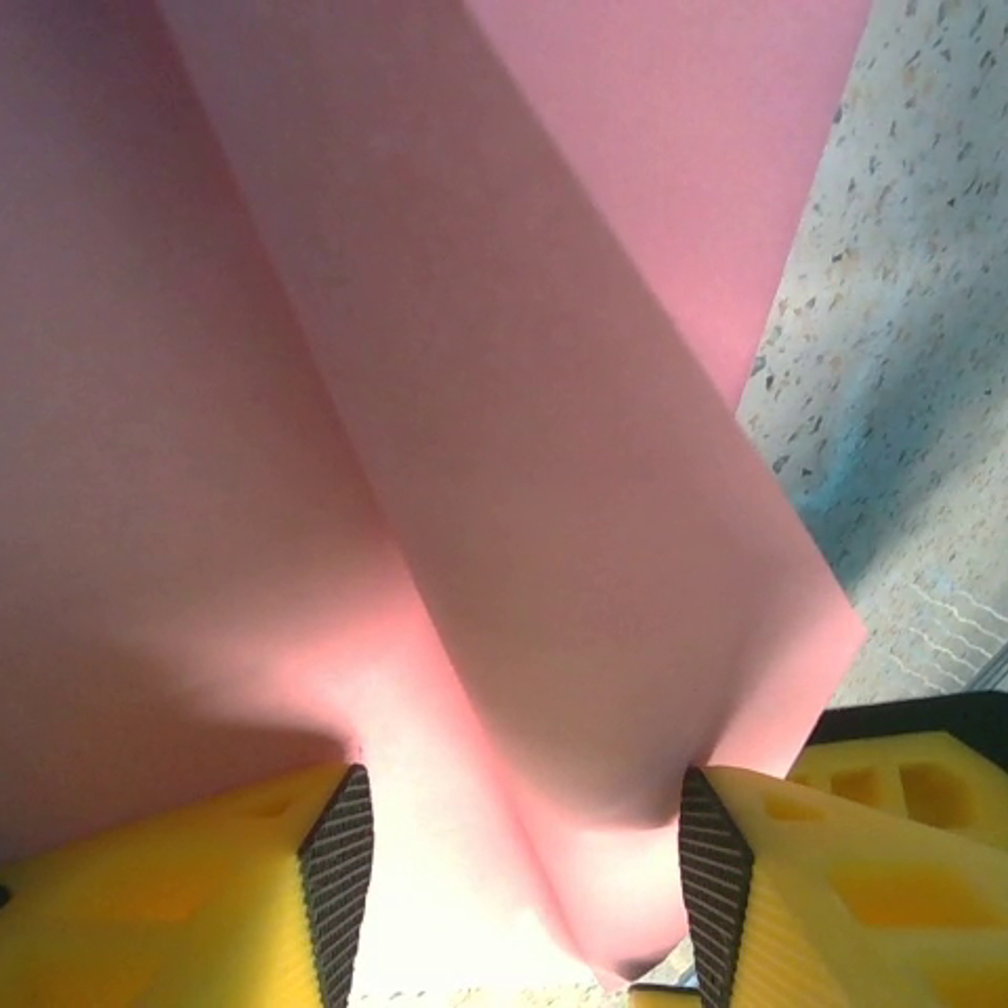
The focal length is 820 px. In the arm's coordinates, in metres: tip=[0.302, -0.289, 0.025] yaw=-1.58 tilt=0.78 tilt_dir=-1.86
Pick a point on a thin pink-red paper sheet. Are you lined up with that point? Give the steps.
Thin pink-red paper sheet: at (299, 345)
Spot straight below the gripper: (495, 776)
Gap right in the picture ≈ -0.010 m
Gap up in the picture ≈ 0.056 m
Picture right, in the arm's axes = (cos(yaw), sin(yaw)) = (cos(-1.58), sin(-1.58)) = (-0.009, -1.000)
Picture up, in the arm's axes = (-sin(yaw), cos(yaw)) = (1.000, -0.009)
Move = gap right * picture right + gap up * picture up = -0.010 * (-0.009, -1.000) + 0.056 * (1.000, -0.009) = (0.056, 0.009) m
Target = tip + move = (0.302, -0.289) + (0.056, 0.009) = (0.358, -0.280) m
Length of the move = sqrt(0.056^2 + 0.009^2) = 0.057 m
Lined up (within 0.02 m)? 0.057 >= 0.02, so no
